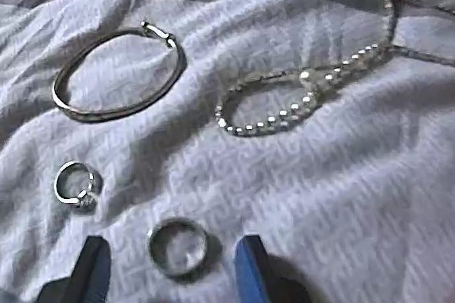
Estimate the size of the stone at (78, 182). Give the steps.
Real size ≈ 2.0 cm
Edge pixels: (69, 207), (85, 163)
Size in the image = √((85 - 69)² + (207 - 163)²) = 47 px
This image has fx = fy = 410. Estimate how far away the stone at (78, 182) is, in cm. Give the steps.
Depth = focal length × real size / size in the image = 410 × 2.0 / 47 = 17.4 cm
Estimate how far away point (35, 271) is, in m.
0.145
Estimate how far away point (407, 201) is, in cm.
12.1
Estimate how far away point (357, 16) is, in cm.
18.1
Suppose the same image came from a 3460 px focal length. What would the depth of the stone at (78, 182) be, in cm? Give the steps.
Depth = focal length × real size / size in the image = 3460 × 2.0 / 47 = 147.2 cm
